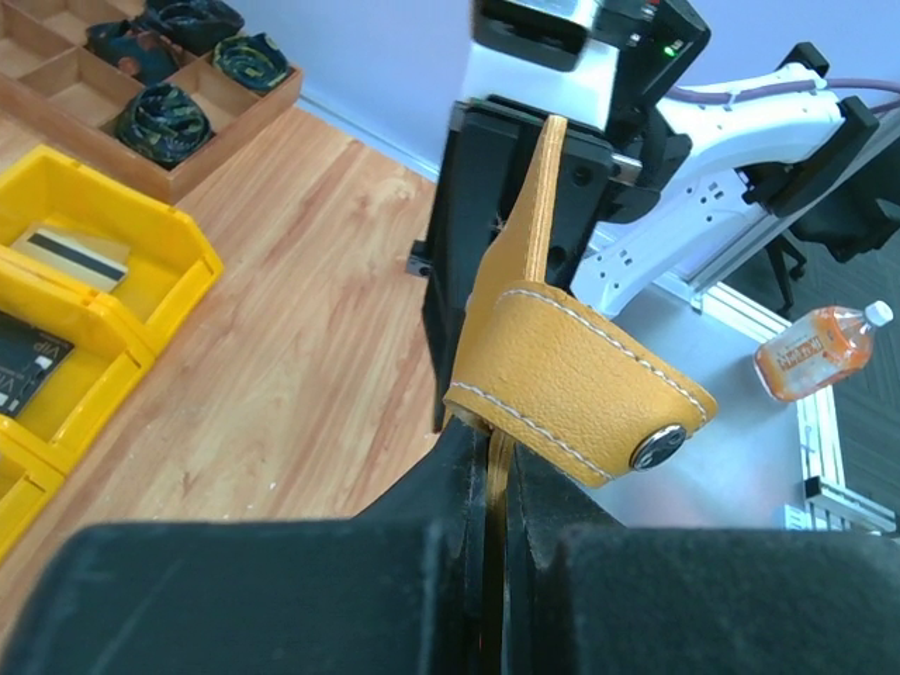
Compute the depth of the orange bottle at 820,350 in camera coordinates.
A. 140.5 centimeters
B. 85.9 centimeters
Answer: B. 85.9 centimeters
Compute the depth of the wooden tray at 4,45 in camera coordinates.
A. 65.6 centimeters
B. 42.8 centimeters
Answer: A. 65.6 centimeters
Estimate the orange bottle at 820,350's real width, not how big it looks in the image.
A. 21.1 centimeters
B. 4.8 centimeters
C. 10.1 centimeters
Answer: C. 10.1 centimeters
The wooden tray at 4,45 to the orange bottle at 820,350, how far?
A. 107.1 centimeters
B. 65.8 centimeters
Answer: A. 107.1 centimeters
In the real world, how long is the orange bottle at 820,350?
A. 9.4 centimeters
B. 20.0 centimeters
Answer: B. 20.0 centimeters
